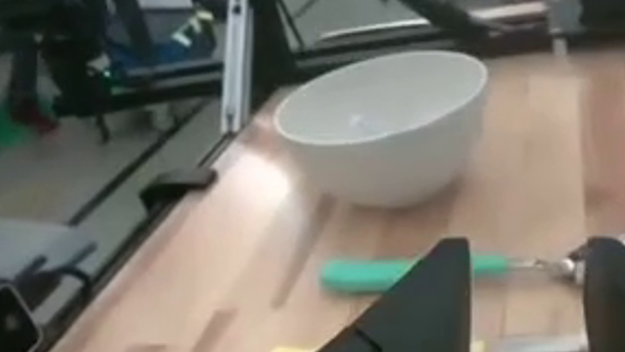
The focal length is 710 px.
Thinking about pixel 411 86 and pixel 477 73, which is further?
pixel 411 86

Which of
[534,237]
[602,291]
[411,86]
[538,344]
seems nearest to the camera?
[602,291]

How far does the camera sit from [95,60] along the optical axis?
2.900 feet

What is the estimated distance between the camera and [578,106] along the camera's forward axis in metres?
0.558

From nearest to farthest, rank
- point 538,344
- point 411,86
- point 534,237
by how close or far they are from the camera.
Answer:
point 538,344 → point 534,237 → point 411,86

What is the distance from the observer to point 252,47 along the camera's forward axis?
77.9 centimetres

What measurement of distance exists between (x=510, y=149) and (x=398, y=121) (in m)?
0.090

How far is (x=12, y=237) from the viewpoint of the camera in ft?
2.320

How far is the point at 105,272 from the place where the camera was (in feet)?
1.758

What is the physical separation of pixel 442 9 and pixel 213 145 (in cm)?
26.3

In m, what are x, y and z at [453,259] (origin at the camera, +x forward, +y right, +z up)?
(0.095, 0.019, -0.011)

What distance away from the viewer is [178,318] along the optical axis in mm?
459

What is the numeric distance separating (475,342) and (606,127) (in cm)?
24.0

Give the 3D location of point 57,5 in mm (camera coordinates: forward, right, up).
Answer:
(856, -278, 193)

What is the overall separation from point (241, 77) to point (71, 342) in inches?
13.17

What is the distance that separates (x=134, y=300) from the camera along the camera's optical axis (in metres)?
0.492

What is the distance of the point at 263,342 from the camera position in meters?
0.411

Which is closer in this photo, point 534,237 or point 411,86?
point 534,237

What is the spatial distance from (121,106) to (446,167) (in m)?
0.533

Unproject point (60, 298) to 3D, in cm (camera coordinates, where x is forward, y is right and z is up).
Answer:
(49.3, -15.5, -7.6)

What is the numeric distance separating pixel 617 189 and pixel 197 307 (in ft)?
0.902

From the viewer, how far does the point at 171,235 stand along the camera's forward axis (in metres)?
0.559
